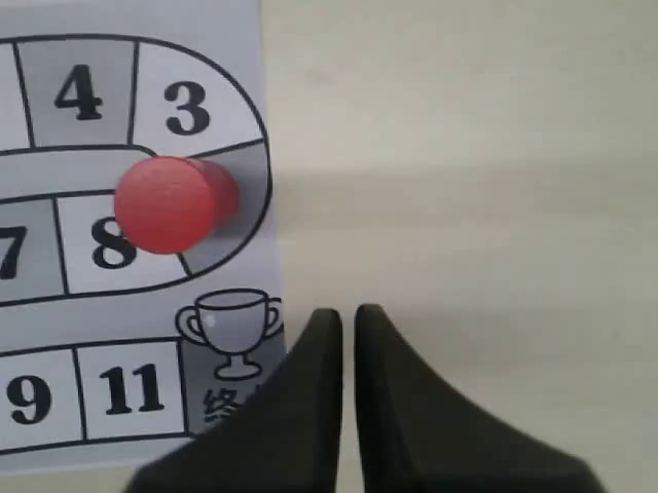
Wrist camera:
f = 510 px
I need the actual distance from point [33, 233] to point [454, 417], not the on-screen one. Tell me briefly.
I'd say 8.4 inches.

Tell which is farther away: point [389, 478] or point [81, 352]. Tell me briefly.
That's point [81, 352].

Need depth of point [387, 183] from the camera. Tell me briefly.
9.1 inches.

